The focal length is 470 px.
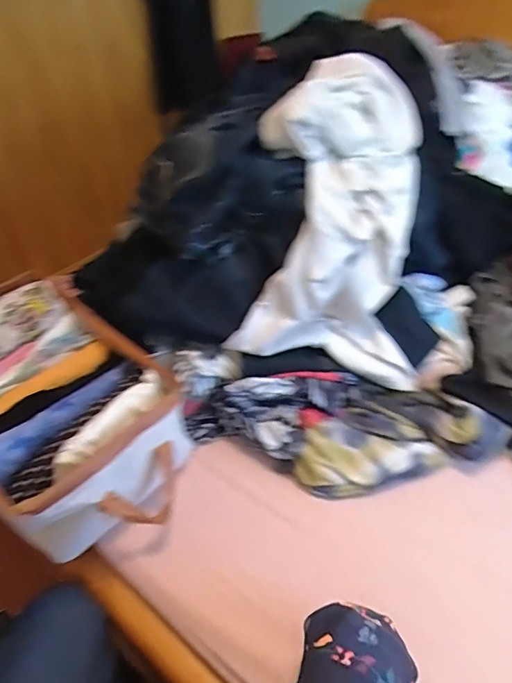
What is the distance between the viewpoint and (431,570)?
2.354ft

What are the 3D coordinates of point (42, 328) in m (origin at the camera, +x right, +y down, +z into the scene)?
(-0.391, -0.024, 0.854)

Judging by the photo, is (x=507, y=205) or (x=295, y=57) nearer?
(x=295, y=57)

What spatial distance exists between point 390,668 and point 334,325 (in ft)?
1.607

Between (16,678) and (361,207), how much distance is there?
81.3cm

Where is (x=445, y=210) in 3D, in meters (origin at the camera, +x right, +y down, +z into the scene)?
(0.385, -0.266, 0.947)

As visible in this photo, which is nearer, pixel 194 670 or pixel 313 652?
pixel 313 652

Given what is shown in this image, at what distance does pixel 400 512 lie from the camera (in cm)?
74.0

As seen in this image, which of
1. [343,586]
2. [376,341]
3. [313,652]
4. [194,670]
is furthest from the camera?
[376,341]

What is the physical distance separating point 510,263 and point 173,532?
896 millimetres

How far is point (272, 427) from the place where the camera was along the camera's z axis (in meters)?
0.775

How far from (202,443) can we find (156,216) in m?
0.402

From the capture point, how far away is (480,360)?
0.882 meters

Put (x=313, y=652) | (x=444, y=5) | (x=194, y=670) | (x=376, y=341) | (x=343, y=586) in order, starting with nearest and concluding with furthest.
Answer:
(x=313, y=652), (x=194, y=670), (x=343, y=586), (x=376, y=341), (x=444, y=5)

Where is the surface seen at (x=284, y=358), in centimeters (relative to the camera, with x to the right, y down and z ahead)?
(5.0, 3.0, 82.3)

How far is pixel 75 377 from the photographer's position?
80.3cm

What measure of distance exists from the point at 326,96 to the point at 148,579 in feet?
2.566

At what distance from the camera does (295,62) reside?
2.881ft

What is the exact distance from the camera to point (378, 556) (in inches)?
28.53

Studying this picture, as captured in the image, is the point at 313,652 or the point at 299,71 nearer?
the point at 313,652

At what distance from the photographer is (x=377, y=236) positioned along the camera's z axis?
767mm

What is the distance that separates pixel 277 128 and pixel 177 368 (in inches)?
16.67

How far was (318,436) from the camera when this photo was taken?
762 millimetres
